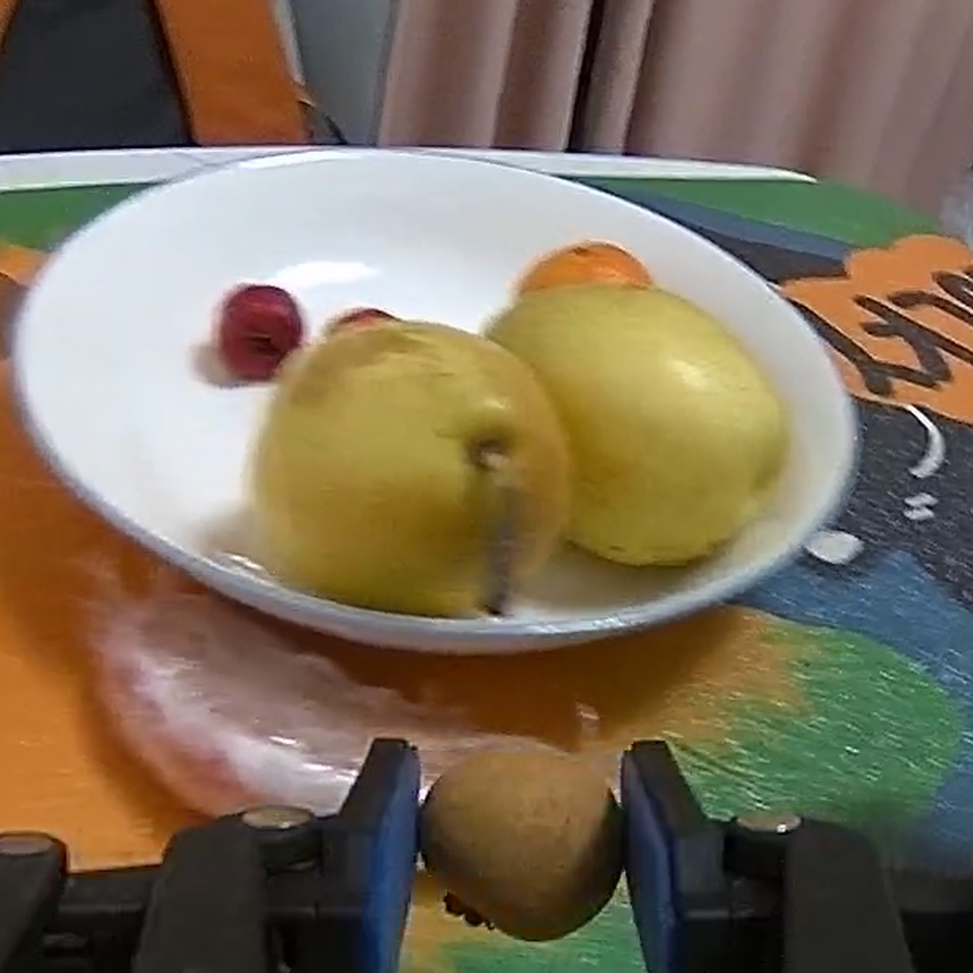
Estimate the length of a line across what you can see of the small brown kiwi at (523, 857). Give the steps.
Real span ~ 2.2 cm
Edge pixels: (523, 749), (523, 940)
Span in pixels = 940 - 749 = 191 px
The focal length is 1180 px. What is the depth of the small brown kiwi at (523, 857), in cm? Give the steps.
Distance from the camera = focal length * real span / span in pixels = 1180 * 2.2 / 191 = 13.6 cm
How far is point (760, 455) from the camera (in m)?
0.254
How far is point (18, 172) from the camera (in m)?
0.412
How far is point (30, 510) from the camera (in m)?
0.271
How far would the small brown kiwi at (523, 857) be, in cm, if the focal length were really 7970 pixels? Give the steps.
Distance from the camera = focal length * real span / span in pixels = 7970 * 2.2 / 191 = 91.8 cm
